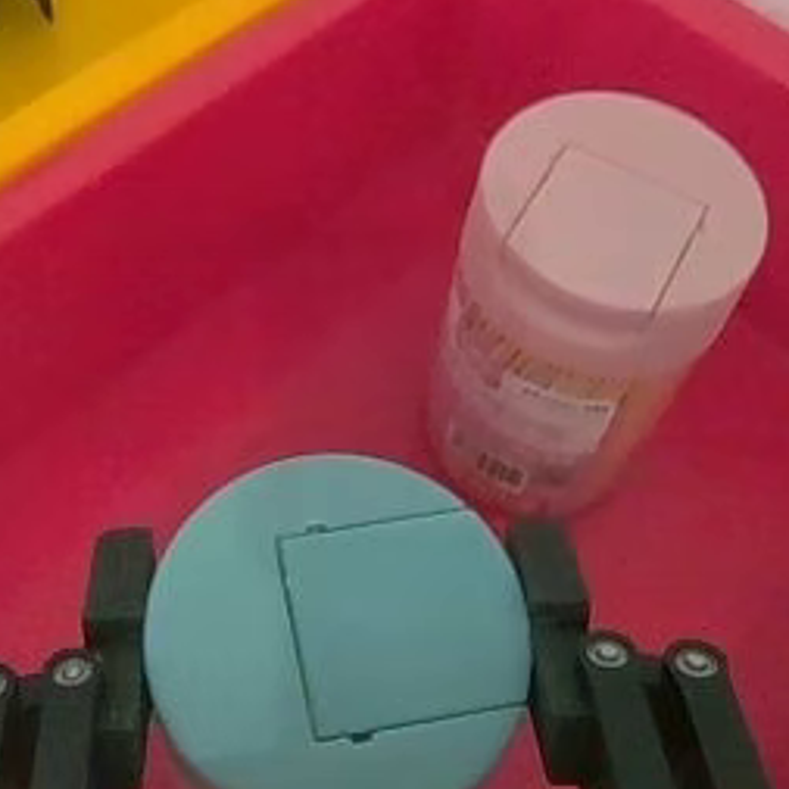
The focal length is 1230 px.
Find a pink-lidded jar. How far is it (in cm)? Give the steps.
Position in the image: (612, 238)
Edges: (458, 265), (707, 348)
Apparent size = √((707 − 458)² + (348 − 265)²) = 262 px
Real size ≈ 4.5 cm
Depth = focal length × real size / apparent size = 1230 × 4.5 / 262 = 21.1 cm
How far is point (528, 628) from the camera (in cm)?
14.5
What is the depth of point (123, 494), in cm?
25.9
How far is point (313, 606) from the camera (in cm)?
14.6
